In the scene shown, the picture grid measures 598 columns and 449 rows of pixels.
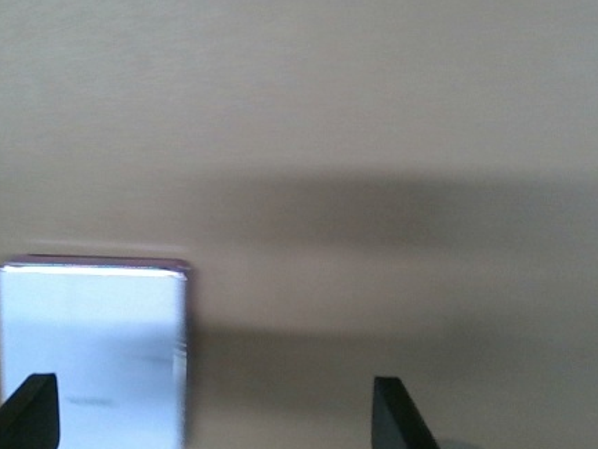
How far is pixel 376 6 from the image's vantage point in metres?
0.207

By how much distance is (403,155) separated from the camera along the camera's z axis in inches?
8.63

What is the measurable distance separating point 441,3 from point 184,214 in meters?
0.132

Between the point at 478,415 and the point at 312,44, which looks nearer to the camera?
the point at 312,44

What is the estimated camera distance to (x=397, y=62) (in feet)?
0.694

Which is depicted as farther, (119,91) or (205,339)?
(205,339)

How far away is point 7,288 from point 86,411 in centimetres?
6.1

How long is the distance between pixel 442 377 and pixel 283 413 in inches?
2.80

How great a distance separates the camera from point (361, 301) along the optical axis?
0.232 meters

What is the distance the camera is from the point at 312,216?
22.3 cm

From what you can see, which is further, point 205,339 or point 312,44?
point 205,339

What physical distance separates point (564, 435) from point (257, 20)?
222 millimetres

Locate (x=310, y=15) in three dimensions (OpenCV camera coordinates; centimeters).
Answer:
(0.4, -8.2, 20.6)

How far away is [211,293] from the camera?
8.99 inches

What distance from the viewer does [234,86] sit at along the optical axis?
0.689 feet

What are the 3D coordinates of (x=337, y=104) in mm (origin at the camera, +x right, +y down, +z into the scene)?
(15, -48, 214)

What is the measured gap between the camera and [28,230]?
218 millimetres

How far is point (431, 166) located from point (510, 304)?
0.226 feet

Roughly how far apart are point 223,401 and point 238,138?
0.116 m

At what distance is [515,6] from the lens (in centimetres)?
20.9

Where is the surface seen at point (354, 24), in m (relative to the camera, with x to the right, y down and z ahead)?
(0.021, -0.079, 0.207)
